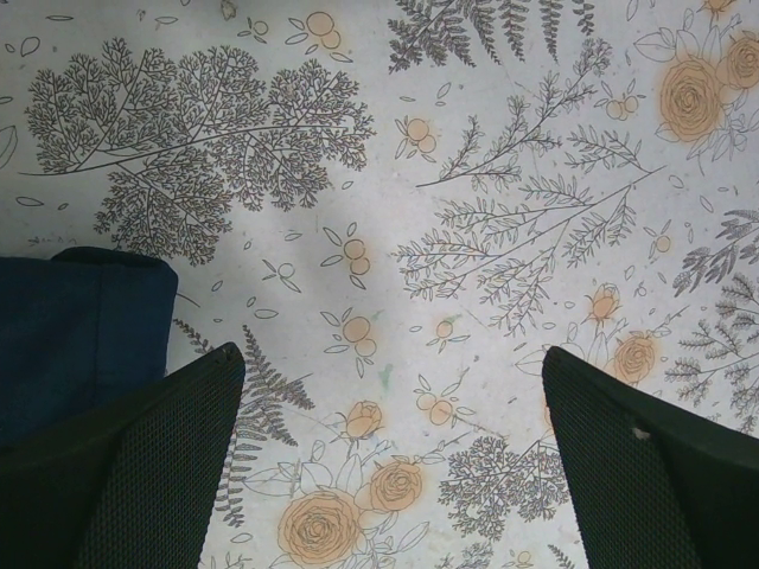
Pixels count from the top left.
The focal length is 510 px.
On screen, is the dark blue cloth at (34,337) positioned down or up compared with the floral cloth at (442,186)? down
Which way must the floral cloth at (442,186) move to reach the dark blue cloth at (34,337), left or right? left
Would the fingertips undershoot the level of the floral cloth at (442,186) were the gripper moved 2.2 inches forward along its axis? yes
